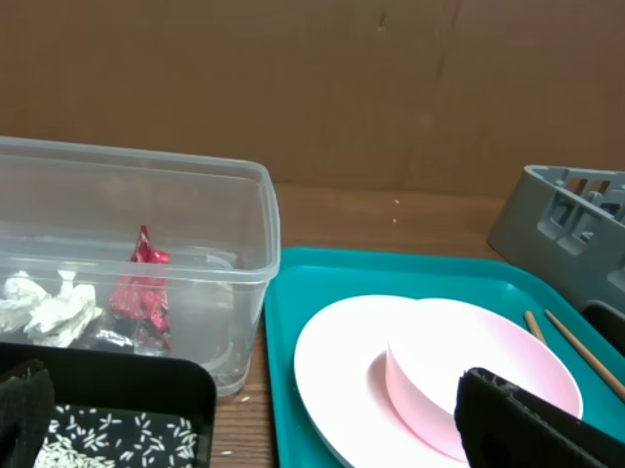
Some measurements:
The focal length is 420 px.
Query: What left-right shift would put the TCP in line with the chopstick at pixel 617,388?
Result: 29 cm right
Query: Looking at this wrist-camera photo, should the end effector go up or down to be pointed right at the chopstick at pixel 617,388?
Result: down
Query: How far must I push the gripper forward so the fingertips line up with the chopstick at pixel 617,388?
Result: around 18 cm
